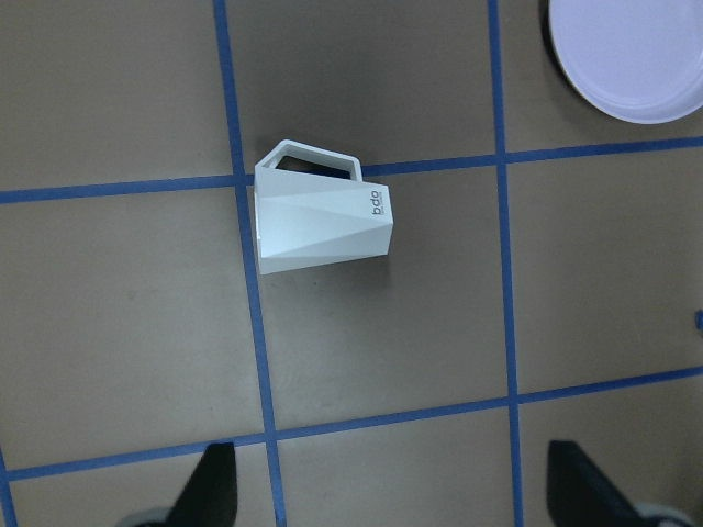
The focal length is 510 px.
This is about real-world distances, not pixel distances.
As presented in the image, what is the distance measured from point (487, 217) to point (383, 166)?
0.362ft

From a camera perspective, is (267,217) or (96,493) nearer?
(267,217)

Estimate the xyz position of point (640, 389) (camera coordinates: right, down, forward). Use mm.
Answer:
(299, 133, 532)

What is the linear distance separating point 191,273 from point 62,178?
12.9cm

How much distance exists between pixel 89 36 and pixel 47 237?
16.7 centimetres

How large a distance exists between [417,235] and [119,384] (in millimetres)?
299

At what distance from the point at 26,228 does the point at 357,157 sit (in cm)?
28.3

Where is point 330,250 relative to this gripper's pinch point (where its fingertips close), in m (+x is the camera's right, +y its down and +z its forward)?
(-0.032, -0.068, 0.236)

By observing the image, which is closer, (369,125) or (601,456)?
(369,125)

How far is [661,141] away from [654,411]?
11.07 inches

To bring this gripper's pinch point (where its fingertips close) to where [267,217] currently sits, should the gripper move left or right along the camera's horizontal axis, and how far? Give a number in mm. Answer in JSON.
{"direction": "left", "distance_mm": 77}

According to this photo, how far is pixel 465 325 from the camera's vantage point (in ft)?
1.613

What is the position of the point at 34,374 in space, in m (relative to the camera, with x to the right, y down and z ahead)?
(-0.277, 0.097, 0.436)

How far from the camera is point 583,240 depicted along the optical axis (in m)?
0.498

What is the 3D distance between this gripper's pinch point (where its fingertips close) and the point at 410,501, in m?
0.396

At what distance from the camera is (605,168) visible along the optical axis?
19.31 inches

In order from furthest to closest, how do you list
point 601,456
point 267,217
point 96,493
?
point 601,456
point 96,493
point 267,217

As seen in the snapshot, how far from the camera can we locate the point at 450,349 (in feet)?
1.617

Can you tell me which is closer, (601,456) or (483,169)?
(483,169)

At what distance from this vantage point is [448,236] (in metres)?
0.476

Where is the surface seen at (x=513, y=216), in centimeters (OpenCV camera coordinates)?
(15.0, -4.4, 48.3)

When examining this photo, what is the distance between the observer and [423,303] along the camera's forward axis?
1.581 ft

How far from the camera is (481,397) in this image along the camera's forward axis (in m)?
0.505

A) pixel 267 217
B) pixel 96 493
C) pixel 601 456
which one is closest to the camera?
pixel 267 217

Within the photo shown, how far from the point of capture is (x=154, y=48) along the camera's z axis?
1.361 feet

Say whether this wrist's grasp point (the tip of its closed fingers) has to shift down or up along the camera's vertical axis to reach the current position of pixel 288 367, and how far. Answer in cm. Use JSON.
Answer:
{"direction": "down", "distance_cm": 3.8}

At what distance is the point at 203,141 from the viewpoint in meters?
0.431
